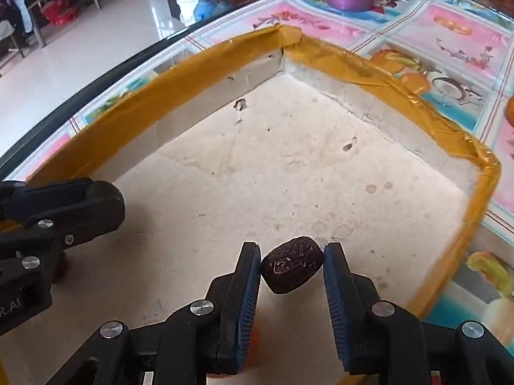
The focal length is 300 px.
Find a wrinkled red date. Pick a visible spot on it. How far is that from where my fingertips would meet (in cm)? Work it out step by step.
Where the fingertips would meet: pixel (290, 256), depth ≈ 12.9 cm
Wrinkled red date: pixel (292, 270), depth ≈ 11.2 cm
Forward = object depth - fingertip depth = 11.2 - 12.9 = -1.7 cm
Right of the fingertips ≈ 0.0 cm
Down from the fingertips ≈ 0.1 cm
Distance = √(forward² + right² + down²) = √((-1.7)² + 0.0² + 0.1²) = 1.7 cm
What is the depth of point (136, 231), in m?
0.162
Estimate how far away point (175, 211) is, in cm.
17.0
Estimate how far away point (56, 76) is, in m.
1.797
